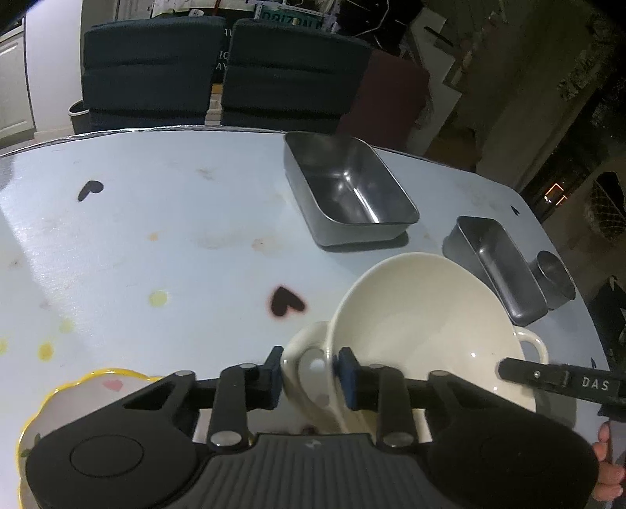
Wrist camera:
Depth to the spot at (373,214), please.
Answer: 30.5 centimetres
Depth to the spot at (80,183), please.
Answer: 22.0 centimetres
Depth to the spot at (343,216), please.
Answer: 29.4 centimetres
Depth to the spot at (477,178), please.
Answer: 47.9 centimetres
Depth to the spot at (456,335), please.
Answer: 22.1 centimetres
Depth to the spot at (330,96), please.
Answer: 69.7 centimetres
